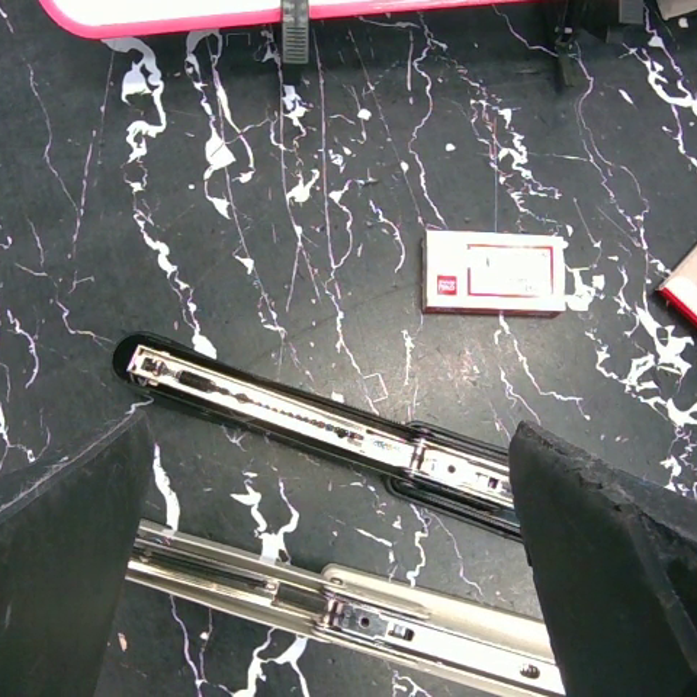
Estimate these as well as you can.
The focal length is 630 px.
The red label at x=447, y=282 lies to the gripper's right.
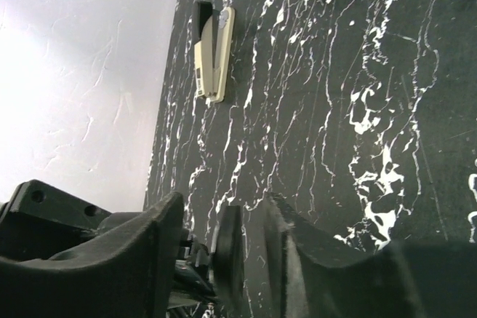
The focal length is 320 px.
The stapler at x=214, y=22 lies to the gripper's left.
